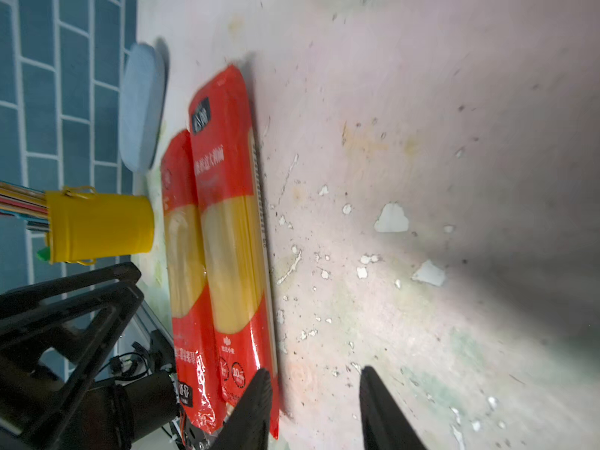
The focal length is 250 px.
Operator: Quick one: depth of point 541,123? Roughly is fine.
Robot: 0.11 m
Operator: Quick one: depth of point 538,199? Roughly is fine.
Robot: 0.11 m
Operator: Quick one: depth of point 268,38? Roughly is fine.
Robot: 0.22 m
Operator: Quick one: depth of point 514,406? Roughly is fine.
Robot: 0.11 m
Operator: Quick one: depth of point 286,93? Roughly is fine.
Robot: 0.21 m
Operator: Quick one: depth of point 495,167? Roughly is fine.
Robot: 0.12 m
